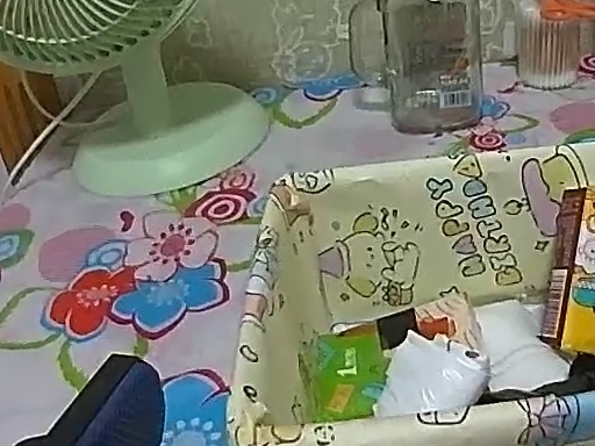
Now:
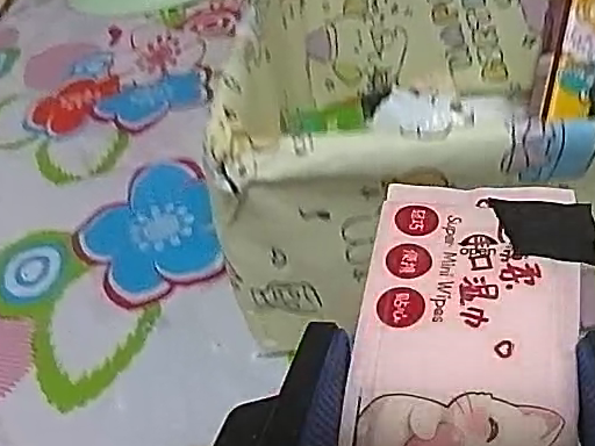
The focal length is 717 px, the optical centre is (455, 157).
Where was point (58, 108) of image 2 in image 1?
[75, 304]
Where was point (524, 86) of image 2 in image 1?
[539, 287]
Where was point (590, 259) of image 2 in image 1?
moved
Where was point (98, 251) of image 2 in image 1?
out of view
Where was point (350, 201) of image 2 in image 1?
out of view
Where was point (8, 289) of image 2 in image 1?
out of view
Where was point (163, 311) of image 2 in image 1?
out of view
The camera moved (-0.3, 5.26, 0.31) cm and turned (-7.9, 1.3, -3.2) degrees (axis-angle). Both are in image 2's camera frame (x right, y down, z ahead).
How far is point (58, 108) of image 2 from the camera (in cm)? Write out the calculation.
Same point in image 1: (75, 304)
Lens distortion: too large to triangulate
Depth by eye ≈ 38.4 cm
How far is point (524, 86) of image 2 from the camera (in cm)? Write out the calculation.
Same point in image 1: (539, 287)
Lens distortion: small
Without the rotation = (539, 287) rotated by (7.9, -1.3, 3.2) degrees = (517, 191)
Disparity in y = 191 - 86 = 105 px
Pixels from centre = 191 - 157 = 34 px
Depth = (focal length × move down - pixels from centre × move ahead) / disparity = (717 × 5.26 - 34 × 0.31) / 105 = (3771.42 - 10.54) / 105 = 3760.88 / 105 = 35.8 cm
